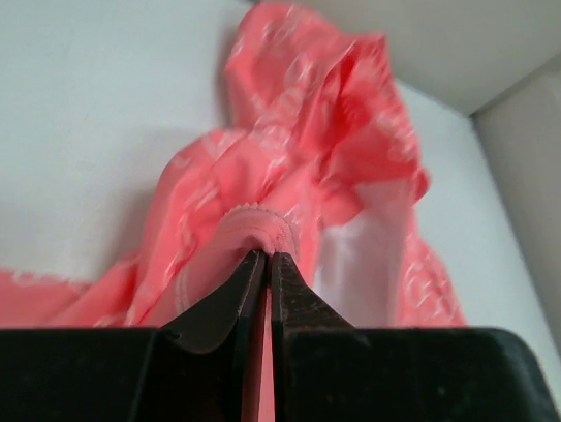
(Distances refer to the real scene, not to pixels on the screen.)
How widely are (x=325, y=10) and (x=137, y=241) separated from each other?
0.439m

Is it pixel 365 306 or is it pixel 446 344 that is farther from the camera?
pixel 365 306

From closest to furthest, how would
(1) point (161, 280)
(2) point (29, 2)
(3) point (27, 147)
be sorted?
(1) point (161, 280) < (3) point (27, 147) < (2) point (29, 2)

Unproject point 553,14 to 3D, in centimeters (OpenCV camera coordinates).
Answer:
(43.8, -31.4, 64.1)

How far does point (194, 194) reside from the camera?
252 mm

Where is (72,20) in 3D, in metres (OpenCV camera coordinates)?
(-0.174, -0.159, 0.337)

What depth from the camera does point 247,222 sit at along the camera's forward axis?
0.150m

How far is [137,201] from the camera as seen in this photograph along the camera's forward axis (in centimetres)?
30.7

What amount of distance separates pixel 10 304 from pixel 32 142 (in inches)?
4.70

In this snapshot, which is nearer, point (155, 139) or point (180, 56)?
point (155, 139)

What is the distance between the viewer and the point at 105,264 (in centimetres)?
27.4

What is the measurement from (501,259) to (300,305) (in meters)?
0.663

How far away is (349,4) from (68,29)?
383 mm

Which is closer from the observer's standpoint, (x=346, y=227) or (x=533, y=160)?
(x=346, y=227)

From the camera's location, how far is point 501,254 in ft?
2.152

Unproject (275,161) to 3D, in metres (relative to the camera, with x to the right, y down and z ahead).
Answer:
(-0.004, -0.036, 0.295)

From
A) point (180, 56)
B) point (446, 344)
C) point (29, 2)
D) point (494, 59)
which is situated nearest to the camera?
point (446, 344)

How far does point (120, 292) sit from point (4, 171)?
117 mm

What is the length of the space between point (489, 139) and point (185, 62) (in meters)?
0.687

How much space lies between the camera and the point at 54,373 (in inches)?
1.24

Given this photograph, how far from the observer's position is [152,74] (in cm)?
36.5

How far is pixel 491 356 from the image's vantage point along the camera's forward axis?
0.032 meters

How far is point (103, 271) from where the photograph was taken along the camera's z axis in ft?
0.888
